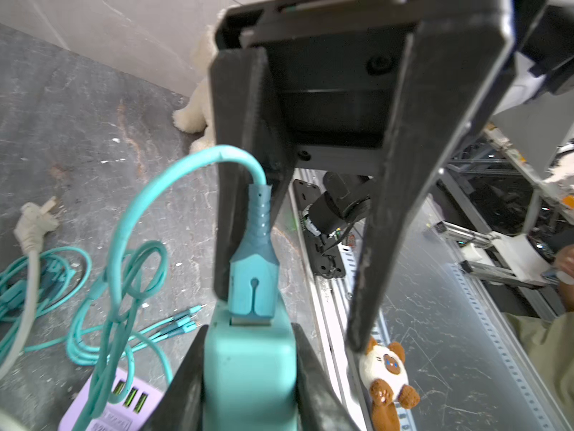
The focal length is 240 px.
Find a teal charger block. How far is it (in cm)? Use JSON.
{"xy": [250, 355], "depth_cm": 6.3}
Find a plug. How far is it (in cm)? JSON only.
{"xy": [37, 222], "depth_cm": 24.7}
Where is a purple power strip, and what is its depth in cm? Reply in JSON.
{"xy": [138, 413], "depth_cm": 19.8}
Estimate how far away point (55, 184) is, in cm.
29.9
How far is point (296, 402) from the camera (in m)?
0.068
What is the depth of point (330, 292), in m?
0.400
